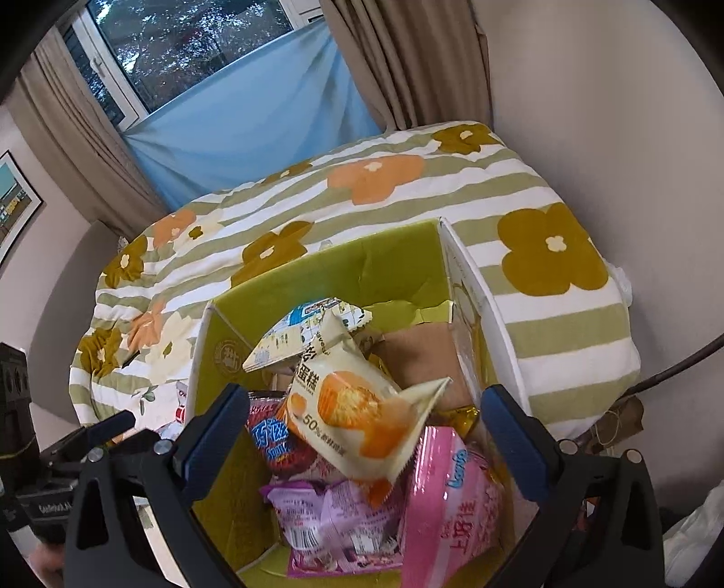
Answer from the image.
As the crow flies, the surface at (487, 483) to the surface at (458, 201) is 26.7 inches.
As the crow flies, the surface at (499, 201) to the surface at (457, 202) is 4.4 inches.
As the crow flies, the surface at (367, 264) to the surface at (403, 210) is 20.3 inches.
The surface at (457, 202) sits 25.9 inches from the camera.
